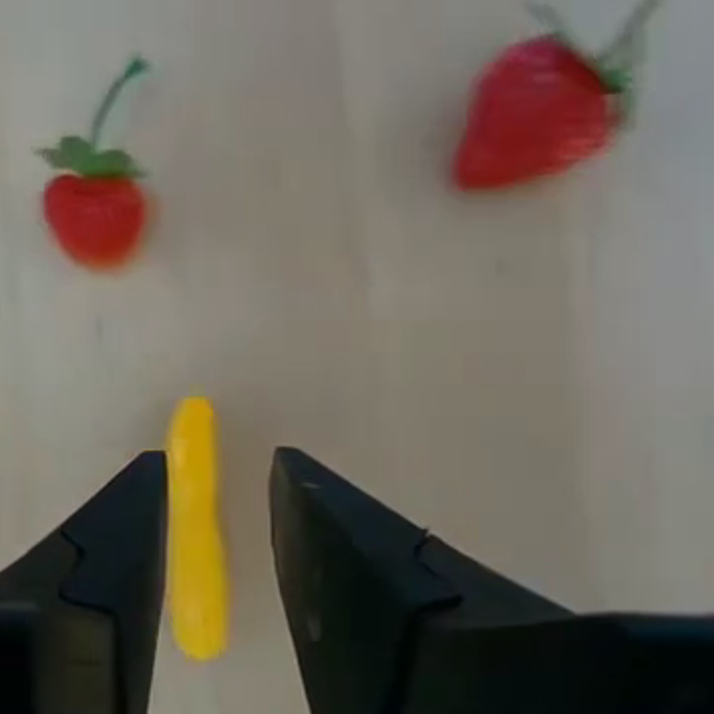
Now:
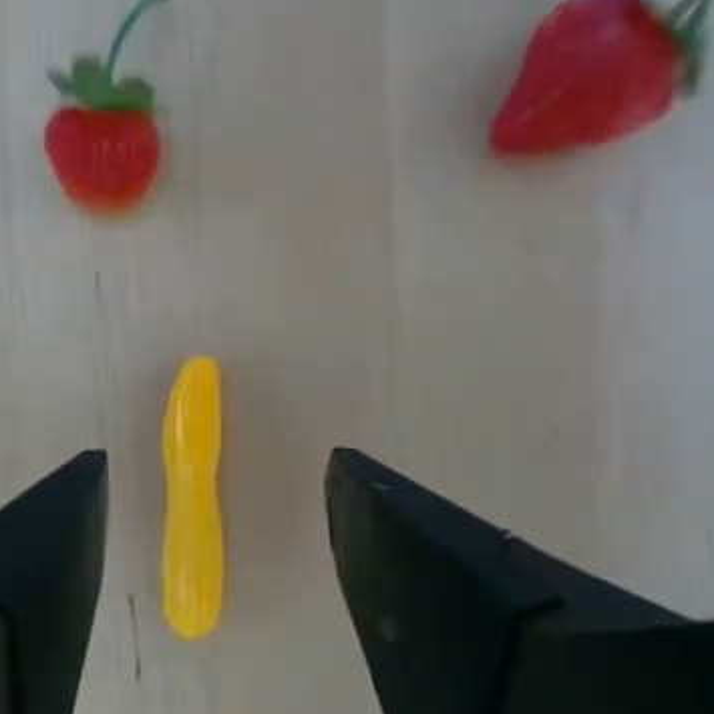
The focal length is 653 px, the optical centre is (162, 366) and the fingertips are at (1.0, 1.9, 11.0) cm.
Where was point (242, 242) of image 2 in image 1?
[227, 284]
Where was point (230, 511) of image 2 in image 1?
[231, 537]
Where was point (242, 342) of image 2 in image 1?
[234, 375]
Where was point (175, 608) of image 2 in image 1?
[184, 630]
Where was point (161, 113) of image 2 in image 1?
[142, 176]
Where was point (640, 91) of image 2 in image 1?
[578, 128]
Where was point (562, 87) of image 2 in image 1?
[509, 126]
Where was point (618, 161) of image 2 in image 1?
[575, 189]
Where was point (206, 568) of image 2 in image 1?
[210, 592]
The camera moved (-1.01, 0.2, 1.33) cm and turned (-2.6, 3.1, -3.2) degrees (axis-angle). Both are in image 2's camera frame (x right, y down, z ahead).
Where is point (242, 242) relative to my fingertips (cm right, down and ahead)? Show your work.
Match in image 1: (227, 284)
Lens distortion: small
Corrected for the turn = (227, 284) rotated by (2.6, -3.1, 3.2) degrees = (197, 257)
Shift in x = 197 − 242 = -45 px
Pixels from centre = 197 − 162 = 35 px
Depth = (focal length × move right − pixels from centre × move ahead) / shift = (653 × (-1.01) − 35 × 1.33) / (-45) = (-659.53 − 46.55) / (-45) = -706.08 / (-45) = 15.7 cm
Right of the camera = (x − centre x) × depth / focal length = (242 − 162) × 15.7 / 653 = 1.9 cm
Down from the camera = (y − centre y) × depth / focal length = (242 − 366) × 15.7 / 653 = -3.0 cm
From the fingertips = (right, down, depth) − fingertips = (1.9, -3.0, 15.7) − (1.0, 1.9, 11.0) = (0.9, -4.9, 4.7) cm
If I closed now, would that point be between the fingertips? no
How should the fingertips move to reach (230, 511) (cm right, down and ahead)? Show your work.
Match in image 1: (231, 537)
Lens distortion: small
Corrected for the turn = (231, 537) rotated by (2.6, -3.1, 3.2) degrees = (186, 508)
Shift in x = 186 − 230 = -44 px
Pixels from centre = 186 − 162 = 24 px
Depth = (focal length × move right − pixels from centre × move ahead) / shift = (653 × (-1.01) − 24 × 1.33) / (-44) = (-659.53 − 31.92) / (-44) = -691.45 / (-44) = 15.7 cm
Right of the camera = (x − centre x) × depth / focal length = (230 − 162) × 15.7 / 653 = 1.6 cm
Down from the camera = (y − centre y) × depth / focal length = (511 − 366) × 15.7 / 653 = 3.5 cm
From the fingertips = (right, down, depth) − fingertips = (1.6, 3.5, 15.7) − (1.0, 1.9, 11.0) = (0.6, 1.6, 4.7) cm
If I closed now, would that point be between the fingertips? no
